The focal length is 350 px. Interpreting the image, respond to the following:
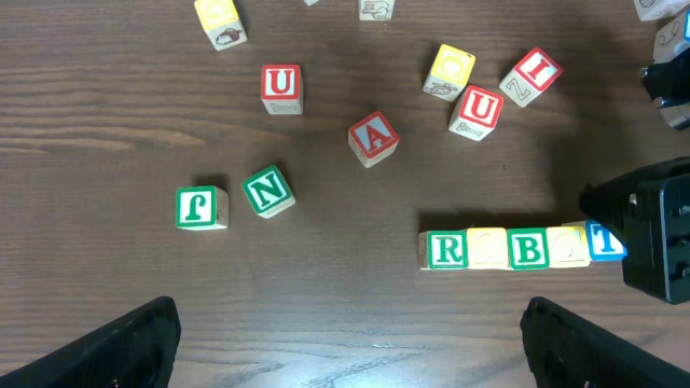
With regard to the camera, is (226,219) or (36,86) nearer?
(226,219)

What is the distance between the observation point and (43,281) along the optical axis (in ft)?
0.91

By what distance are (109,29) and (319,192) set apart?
0.805 feet

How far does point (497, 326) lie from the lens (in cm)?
27.8

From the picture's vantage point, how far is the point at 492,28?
1.056ft

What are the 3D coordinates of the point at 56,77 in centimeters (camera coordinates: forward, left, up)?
(30.7, 25.8, 10.4)

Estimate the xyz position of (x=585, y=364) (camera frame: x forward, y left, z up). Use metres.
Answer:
(0.067, -0.046, -0.033)

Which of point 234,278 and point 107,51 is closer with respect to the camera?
point 234,278

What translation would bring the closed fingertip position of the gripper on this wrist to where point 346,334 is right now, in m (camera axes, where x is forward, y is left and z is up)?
(0.179, 0.000, -0.076)

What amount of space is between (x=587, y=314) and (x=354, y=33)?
310mm

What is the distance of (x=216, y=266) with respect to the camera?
28.1 cm

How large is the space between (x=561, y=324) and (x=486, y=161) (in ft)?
0.79

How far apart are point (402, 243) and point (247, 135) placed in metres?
0.16

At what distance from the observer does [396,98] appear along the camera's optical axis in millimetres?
308

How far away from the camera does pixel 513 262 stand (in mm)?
257

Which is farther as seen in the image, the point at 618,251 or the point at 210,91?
the point at 210,91

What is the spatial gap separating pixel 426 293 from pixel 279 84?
0.20 m

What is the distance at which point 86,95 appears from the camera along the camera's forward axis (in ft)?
1.00

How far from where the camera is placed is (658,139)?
306 mm

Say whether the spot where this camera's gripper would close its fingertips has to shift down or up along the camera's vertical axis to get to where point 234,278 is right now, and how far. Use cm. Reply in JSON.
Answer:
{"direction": "down", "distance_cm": 3.4}

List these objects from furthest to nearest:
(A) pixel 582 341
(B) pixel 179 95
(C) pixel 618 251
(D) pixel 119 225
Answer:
(B) pixel 179 95 > (D) pixel 119 225 > (C) pixel 618 251 > (A) pixel 582 341

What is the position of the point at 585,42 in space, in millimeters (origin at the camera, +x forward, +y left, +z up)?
(321, -220, 141)

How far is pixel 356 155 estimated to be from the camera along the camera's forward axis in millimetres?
299

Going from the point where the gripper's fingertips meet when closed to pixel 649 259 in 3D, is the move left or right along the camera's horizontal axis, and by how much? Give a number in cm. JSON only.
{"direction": "right", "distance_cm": 16.0}

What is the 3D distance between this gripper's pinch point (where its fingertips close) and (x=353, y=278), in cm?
19.0

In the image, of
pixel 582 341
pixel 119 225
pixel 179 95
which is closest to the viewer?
pixel 582 341

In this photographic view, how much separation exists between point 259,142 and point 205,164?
4.9 cm
